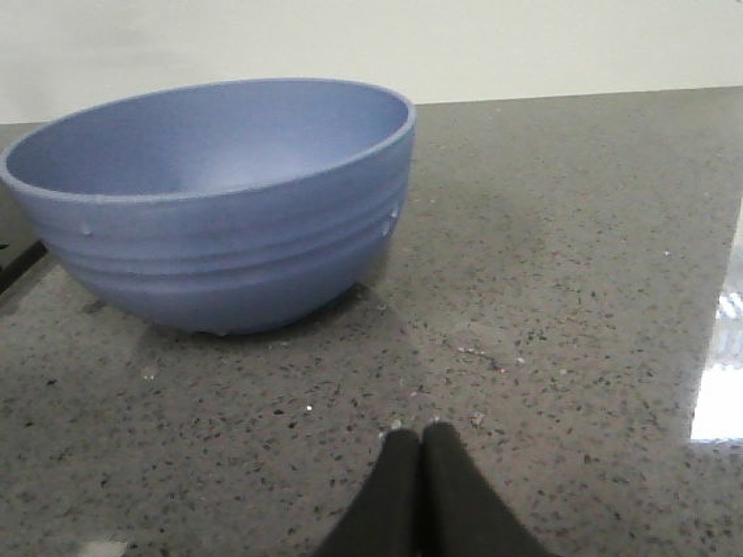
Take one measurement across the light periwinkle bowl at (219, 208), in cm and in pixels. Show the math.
True size ≈ 12.0 cm
Opposite edges: (35, 225), (405, 193)
Size in the image = √((405 - 35)² + (225 - 193)²) = 371 px
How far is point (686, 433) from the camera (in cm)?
19.6
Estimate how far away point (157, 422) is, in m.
0.211
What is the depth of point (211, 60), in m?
0.522
